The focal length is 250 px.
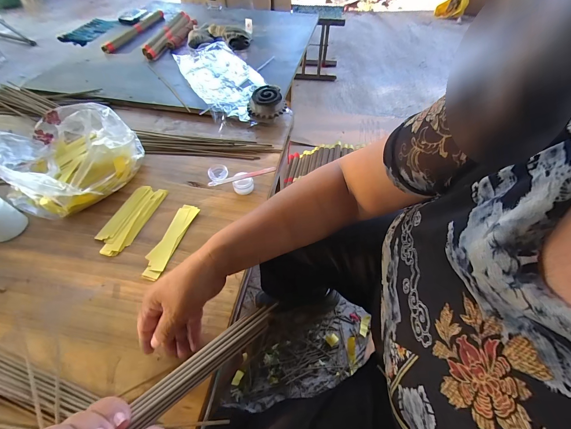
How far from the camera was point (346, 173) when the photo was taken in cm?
29.4

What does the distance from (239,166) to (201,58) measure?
0.392 metres

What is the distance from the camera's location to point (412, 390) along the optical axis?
0.197 meters

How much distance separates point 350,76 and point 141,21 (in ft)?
3.688

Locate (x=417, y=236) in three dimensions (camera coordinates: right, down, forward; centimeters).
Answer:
(11.9, 2.0, 23.0)

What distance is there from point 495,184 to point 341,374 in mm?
655

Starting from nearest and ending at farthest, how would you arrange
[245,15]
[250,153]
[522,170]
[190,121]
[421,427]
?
[522,170], [421,427], [250,153], [190,121], [245,15]

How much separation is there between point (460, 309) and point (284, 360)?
59.8 centimetres

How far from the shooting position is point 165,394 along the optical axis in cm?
18.7

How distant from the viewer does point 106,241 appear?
0.393 m

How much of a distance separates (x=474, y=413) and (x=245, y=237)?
22.4 cm

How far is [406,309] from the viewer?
0.719 feet

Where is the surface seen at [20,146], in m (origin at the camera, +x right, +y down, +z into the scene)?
(-0.473, -0.120, 0.441)

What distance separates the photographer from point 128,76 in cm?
68.8

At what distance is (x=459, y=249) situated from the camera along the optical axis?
0.174 m

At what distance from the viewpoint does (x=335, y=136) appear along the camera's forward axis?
1208 millimetres

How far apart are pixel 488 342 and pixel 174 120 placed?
0.653 meters

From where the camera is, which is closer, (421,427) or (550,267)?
(550,267)

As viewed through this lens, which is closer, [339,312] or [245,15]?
[339,312]

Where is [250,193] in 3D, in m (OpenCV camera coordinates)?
(-0.065, -0.038, 0.461)

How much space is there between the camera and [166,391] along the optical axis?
0.621 feet

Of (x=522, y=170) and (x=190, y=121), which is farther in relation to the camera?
(x=190, y=121)

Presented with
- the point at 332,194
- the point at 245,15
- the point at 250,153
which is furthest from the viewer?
the point at 245,15
